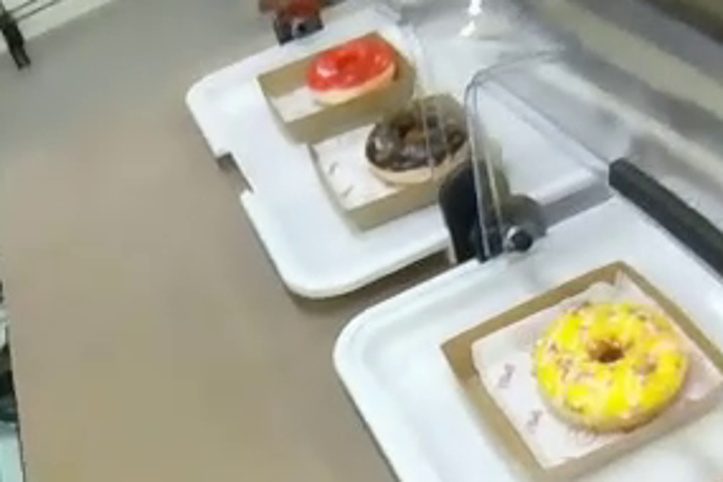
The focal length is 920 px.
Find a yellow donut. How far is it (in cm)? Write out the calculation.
Location: (607, 364)
Opposite edges: (536, 367), (686, 367)
Size in the image = 686 - 536 = 150 px
True size ~ 9.3 cm
Depth = focal length * true size / size in the image = 920 * 9.3 / 150 = 57.0 cm
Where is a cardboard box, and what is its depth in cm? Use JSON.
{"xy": [551, 478], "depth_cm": 52.2}
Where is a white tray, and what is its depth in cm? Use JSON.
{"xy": [320, 252], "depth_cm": 74.3}
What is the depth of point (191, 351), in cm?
72.1
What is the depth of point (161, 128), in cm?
103.0
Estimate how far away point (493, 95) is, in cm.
52.4
